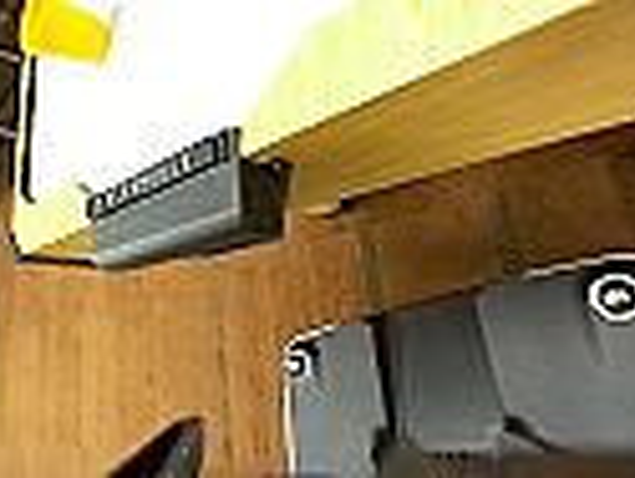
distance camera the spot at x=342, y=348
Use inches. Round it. 34 inches
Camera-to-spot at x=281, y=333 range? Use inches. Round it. 52 inches
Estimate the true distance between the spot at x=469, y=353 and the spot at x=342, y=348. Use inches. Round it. 9 inches
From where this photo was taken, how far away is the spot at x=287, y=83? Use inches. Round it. 11 inches
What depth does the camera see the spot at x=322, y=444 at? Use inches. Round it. 33 inches
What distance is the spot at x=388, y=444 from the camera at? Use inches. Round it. 29 inches
